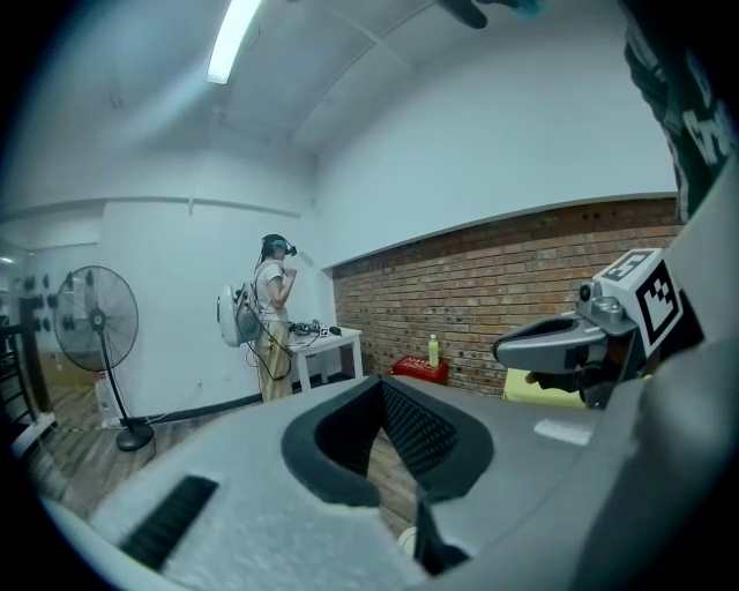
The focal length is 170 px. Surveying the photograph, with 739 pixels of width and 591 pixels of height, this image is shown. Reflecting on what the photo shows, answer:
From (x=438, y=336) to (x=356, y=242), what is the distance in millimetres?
1066

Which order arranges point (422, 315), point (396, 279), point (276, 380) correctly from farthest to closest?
point (396, 279) → point (422, 315) → point (276, 380)

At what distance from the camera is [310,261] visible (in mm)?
2038

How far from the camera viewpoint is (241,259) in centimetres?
152.8

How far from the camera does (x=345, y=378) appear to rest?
6.763ft

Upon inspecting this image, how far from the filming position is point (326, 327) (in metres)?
1.346

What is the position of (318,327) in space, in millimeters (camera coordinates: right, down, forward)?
(-468, 287, 1363)

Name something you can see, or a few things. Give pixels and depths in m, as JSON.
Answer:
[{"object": "person", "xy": [273, 315], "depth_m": 1.071}]

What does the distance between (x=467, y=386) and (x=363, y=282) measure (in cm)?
128.1

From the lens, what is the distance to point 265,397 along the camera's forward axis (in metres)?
1.041

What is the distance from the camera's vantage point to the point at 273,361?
1010 mm

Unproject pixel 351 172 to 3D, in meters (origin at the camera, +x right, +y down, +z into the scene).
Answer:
(-0.245, -1.220, 1.562)

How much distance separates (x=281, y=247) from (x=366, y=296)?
896 mm

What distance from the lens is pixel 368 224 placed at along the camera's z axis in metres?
1.441

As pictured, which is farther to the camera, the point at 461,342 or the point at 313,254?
the point at 313,254

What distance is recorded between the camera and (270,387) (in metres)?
1.008

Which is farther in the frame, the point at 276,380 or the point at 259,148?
the point at 259,148

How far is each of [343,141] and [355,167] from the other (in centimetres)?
55.5
